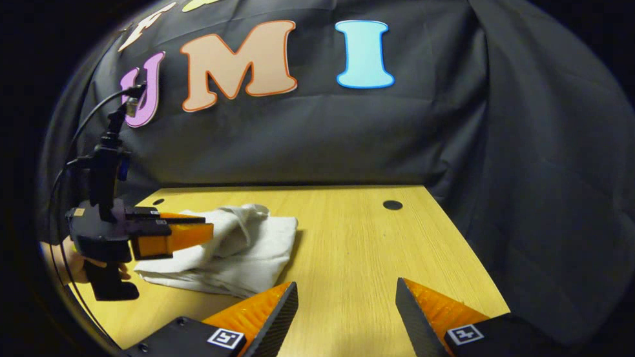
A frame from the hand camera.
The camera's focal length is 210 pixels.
Prompt: Now find how far the point at [438, 343] is from the point at [285, 118]. Use cm. Number only.
Response: 64

Prompt: Distance of the point at [314, 164] from the lens, in cm? Number only.
Response: 66

Prompt: Camera distance of the point at [429, 246], in cm? Number only.
Response: 36

